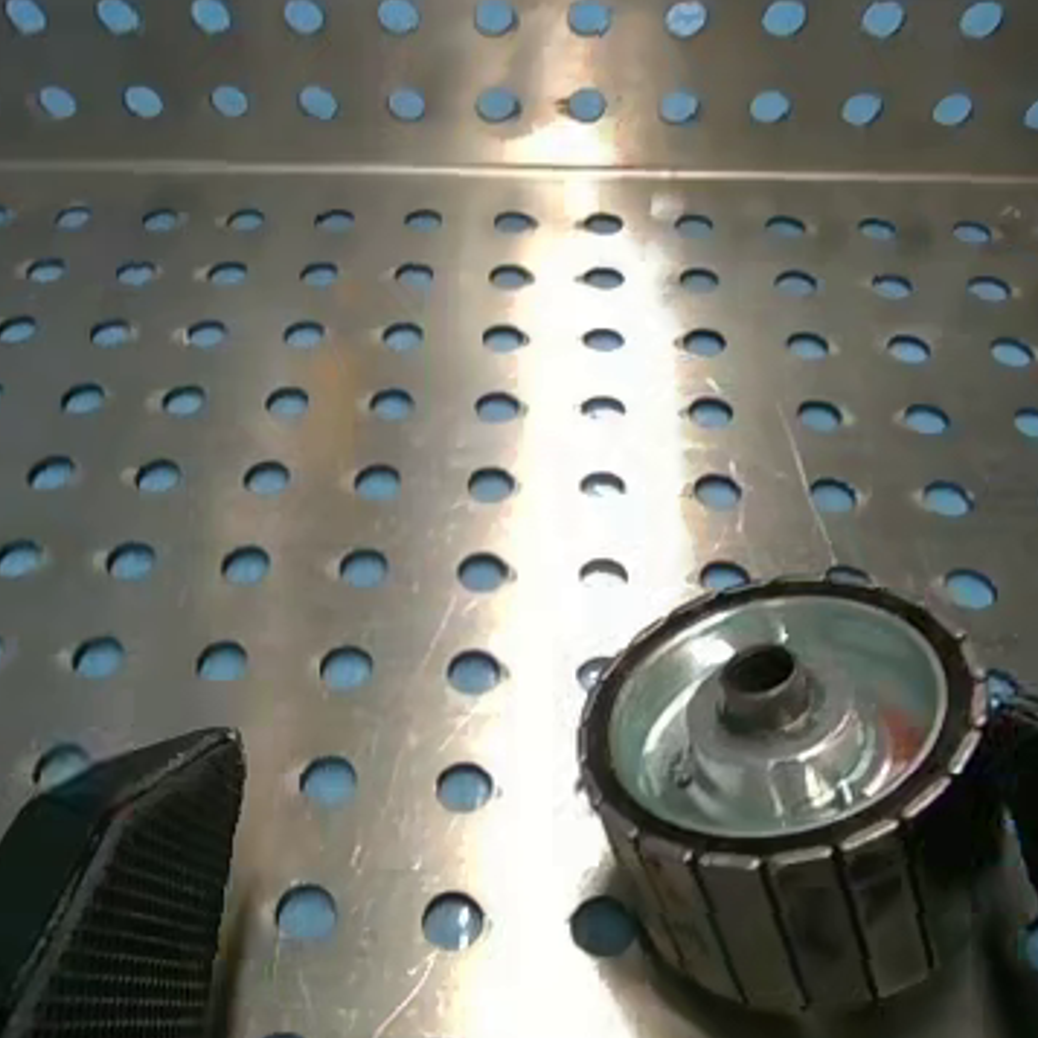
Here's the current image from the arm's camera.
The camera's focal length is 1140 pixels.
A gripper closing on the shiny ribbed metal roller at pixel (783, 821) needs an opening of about 0.029m.
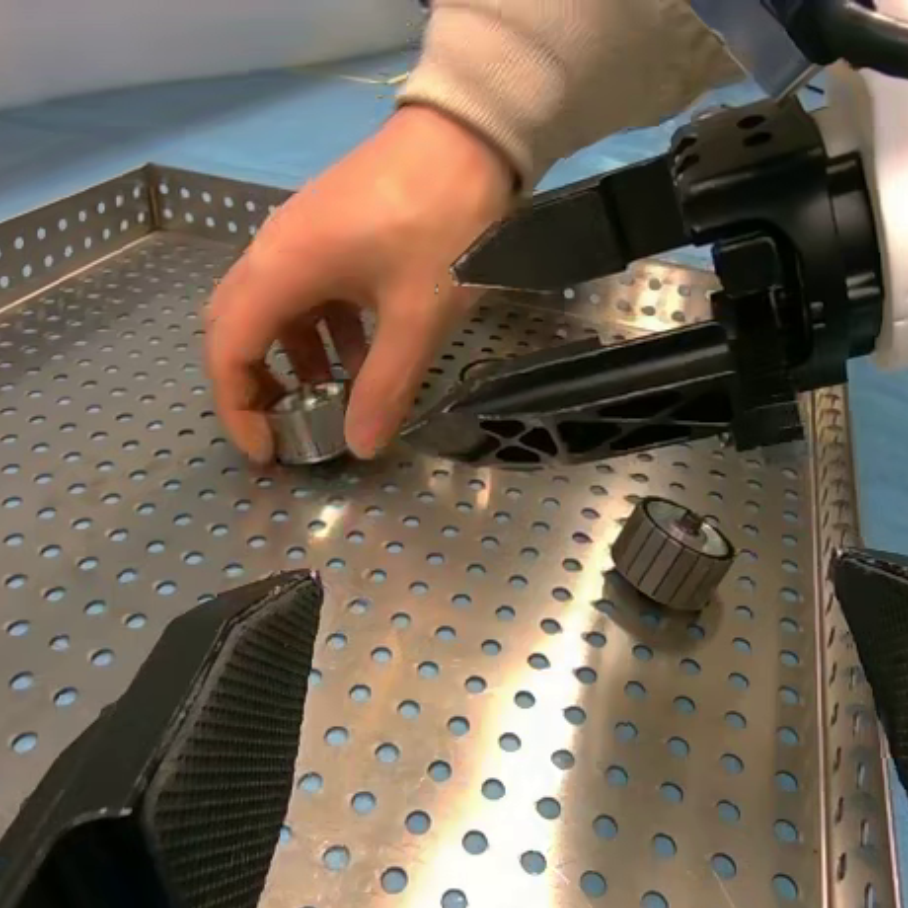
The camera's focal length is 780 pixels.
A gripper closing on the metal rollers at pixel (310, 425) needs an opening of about 0.025m.
